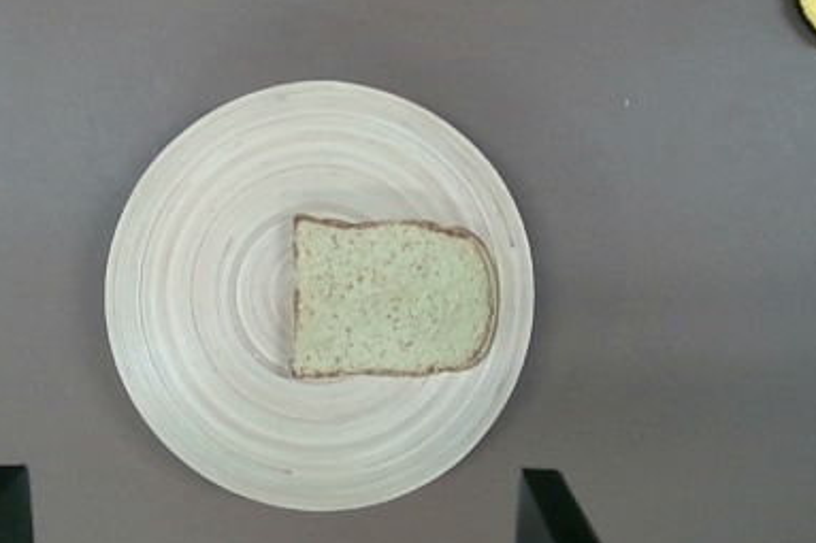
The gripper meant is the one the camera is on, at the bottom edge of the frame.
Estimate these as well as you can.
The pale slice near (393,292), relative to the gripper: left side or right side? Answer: Right, no doubt.
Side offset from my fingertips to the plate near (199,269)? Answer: Around 8.2 centimetres left.
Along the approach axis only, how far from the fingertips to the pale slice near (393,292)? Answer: The pale slice near (393,292): 41.7 centimetres.
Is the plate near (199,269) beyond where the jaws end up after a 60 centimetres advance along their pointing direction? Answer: no
